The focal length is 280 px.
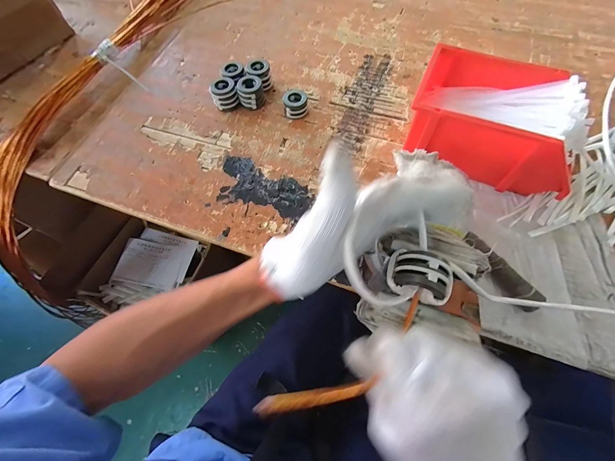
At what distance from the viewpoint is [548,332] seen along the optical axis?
1.212 ft

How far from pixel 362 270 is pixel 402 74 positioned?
0.44 metres

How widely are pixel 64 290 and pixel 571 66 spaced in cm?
141.3

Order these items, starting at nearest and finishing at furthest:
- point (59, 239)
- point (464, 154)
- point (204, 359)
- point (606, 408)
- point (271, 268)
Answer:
1. point (271, 268)
2. point (464, 154)
3. point (606, 408)
4. point (59, 239)
5. point (204, 359)

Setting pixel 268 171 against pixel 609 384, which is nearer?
pixel 268 171

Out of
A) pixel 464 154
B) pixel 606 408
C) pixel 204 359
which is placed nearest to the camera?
pixel 464 154

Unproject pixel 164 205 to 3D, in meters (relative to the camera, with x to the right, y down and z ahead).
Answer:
(-0.240, -0.041, 0.474)

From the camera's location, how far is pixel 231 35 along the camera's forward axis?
2.208ft

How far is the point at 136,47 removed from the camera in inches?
26.17

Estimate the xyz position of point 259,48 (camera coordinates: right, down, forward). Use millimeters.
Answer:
(-112, -420, 654)

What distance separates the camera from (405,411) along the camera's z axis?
0.588 ft

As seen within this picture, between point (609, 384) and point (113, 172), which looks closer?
point (113, 172)

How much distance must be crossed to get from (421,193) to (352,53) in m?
0.55

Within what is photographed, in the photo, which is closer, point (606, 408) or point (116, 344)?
point (116, 344)

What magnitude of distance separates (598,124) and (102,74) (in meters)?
0.98

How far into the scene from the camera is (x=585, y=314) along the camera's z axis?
37.8 centimetres

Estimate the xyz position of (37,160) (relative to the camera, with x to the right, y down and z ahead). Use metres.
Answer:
(-0.510, -0.133, 0.536)

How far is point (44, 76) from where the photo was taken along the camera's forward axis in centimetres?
65.5

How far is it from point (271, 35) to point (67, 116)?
18.61 inches

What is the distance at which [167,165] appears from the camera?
20.29 inches

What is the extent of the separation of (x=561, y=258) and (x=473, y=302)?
0.15 m

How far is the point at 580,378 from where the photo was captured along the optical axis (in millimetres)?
688

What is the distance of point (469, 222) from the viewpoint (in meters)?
0.44
